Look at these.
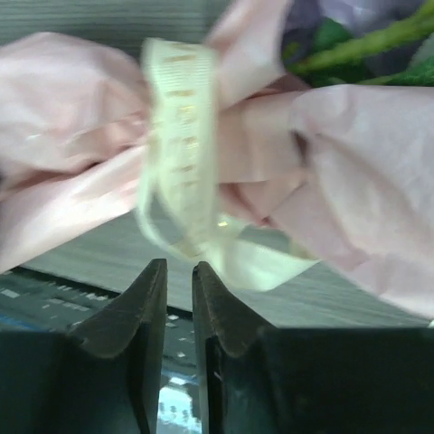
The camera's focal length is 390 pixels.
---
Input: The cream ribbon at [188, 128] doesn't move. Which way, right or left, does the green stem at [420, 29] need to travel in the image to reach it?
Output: left
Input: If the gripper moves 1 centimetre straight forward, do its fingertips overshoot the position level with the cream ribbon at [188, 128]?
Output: no
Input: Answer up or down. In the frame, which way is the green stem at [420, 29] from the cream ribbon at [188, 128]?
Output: up
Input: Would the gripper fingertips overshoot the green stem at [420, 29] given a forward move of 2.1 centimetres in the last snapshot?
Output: no
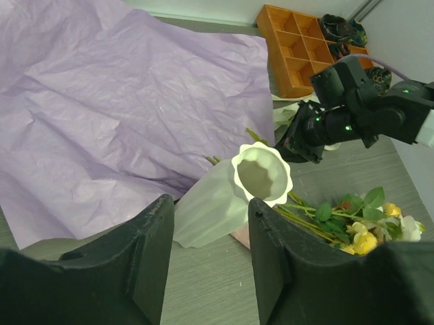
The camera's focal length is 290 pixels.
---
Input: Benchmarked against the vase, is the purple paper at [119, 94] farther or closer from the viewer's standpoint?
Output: farther
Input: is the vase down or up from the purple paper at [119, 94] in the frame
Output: down
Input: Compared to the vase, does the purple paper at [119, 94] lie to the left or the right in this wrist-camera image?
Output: left
